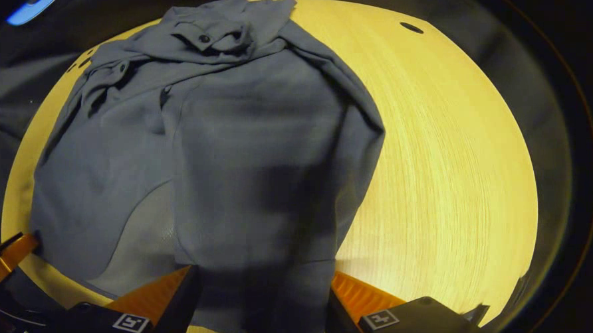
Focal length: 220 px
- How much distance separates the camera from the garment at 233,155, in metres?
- It's 0.167 m away.
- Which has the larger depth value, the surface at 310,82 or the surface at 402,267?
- I'd go with the surface at 310,82.
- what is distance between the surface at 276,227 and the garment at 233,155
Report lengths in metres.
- roughly 0.074 m
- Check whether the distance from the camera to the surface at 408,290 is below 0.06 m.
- no
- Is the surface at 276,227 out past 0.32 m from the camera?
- no
